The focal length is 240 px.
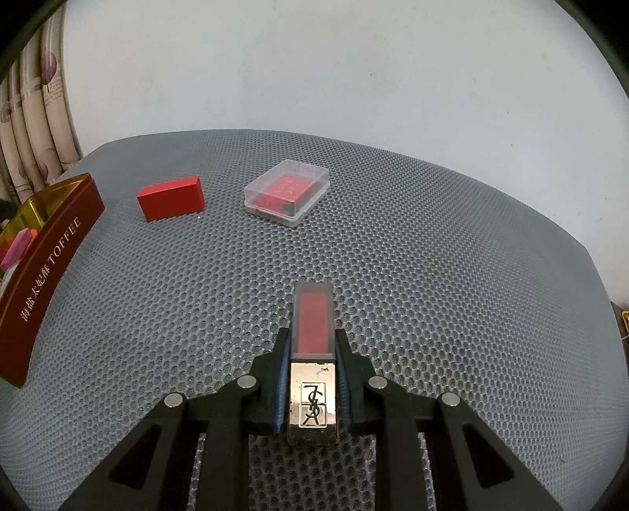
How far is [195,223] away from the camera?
0.655 ft

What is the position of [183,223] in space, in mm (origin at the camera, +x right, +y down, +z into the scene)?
(-122, -39, 199)

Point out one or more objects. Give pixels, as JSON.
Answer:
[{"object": "tin", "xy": [59, 252]}, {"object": "bench", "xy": [433, 252]}, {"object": "small box", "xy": [171, 199]}, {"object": "lidded case", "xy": [287, 193]}]

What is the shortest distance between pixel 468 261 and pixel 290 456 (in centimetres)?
20.3

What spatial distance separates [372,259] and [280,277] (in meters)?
0.069

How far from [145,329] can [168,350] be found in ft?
0.089

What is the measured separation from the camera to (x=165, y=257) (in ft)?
0.567

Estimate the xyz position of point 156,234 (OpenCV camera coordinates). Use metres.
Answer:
(-0.147, -0.029, 0.190)

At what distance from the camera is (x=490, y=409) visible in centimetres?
10.4

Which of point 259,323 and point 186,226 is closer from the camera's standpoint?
point 259,323

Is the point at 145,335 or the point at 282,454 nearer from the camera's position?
the point at 282,454

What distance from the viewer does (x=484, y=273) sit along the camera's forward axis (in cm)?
17.9

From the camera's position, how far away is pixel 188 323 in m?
0.140

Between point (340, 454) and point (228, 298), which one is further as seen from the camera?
point (228, 298)

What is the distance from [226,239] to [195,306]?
0.208ft

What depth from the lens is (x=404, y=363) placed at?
131 mm

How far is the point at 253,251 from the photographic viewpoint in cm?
18.0

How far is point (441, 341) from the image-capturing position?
5.43 inches
